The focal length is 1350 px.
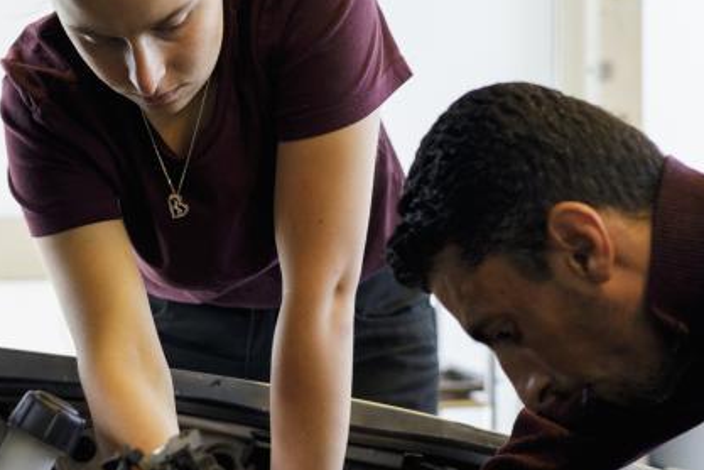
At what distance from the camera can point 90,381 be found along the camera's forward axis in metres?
1.55

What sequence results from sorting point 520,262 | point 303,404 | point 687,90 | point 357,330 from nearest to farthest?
1. point 520,262
2. point 303,404
3. point 357,330
4. point 687,90

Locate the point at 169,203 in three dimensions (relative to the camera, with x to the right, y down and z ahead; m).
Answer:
(-0.23, -0.04, 1.66)

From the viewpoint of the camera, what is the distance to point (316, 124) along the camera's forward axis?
4.98 feet

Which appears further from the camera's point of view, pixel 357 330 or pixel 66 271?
pixel 357 330

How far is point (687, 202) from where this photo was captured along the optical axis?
1194 millimetres

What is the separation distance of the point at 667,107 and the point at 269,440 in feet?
7.80

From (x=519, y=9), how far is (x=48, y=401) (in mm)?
2799

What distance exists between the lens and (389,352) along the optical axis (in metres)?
2.03

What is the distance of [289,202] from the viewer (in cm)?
154

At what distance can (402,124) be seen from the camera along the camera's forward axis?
149 inches

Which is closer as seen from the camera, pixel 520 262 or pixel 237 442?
pixel 520 262

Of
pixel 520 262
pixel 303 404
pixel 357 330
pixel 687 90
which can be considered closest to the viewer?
pixel 520 262

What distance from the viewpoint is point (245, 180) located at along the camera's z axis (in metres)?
1.63

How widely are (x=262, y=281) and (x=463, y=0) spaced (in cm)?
208

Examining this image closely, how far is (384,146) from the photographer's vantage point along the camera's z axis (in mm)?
1868

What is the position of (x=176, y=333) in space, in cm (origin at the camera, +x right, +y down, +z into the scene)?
(-26, 15, 200)

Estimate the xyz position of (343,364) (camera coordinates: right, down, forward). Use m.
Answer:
(-0.01, 0.15, 1.55)

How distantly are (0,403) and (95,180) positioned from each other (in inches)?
11.6

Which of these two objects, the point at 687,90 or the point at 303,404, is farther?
the point at 687,90

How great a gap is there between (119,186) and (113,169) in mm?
34

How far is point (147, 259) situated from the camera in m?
1.82

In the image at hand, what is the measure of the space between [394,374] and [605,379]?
2.62ft
